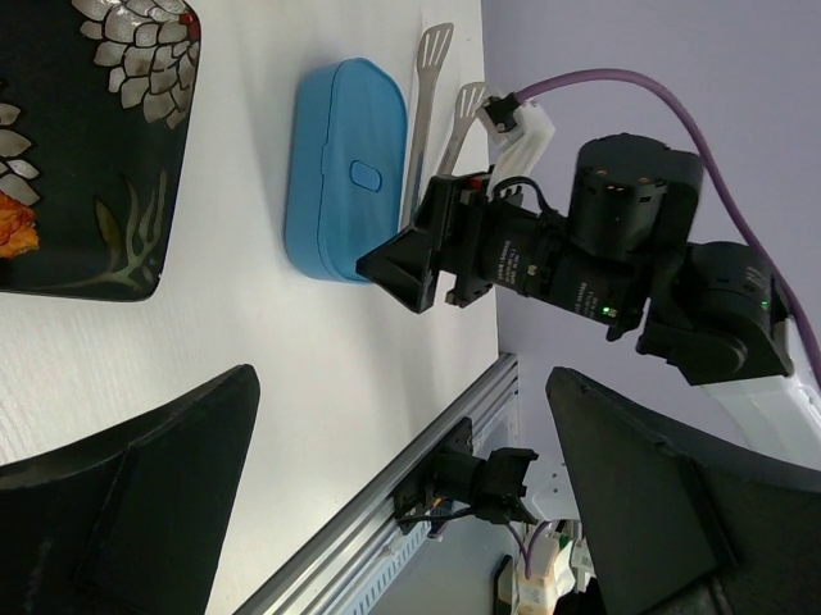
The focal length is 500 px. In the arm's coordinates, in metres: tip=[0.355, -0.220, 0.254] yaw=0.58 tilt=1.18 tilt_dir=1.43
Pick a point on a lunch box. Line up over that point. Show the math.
Lunch box: pixel (347, 165)
Where the gripper would land: (40, 319)
Error right in the picture ≈ 0.206 m
Error up in the picture ≈ 0.114 m
Picture right, in the arm's axes = (cos(yaw), sin(yaw)) = (cos(0.58), sin(0.58)) = (0.836, 0.548)
Picture up, in the arm's axes = (-sin(yaw), cos(yaw)) = (-0.548, 0.836)
Move = error right × picture right + error up × picture up = 0.206 × (0.836, 0.548) + 0.114 × (-0.548, 0.836) = (0.110, 0.208) m
Target = tip + move = (0.355, -0.220) + (0.110, 0.208) = (0.465, -0.012) m
Length of the move = √(0.110² + 0.208²) = 0.235 m
Already lined up (within 0.02 m)? 0.235 ≥ 0.02, so no
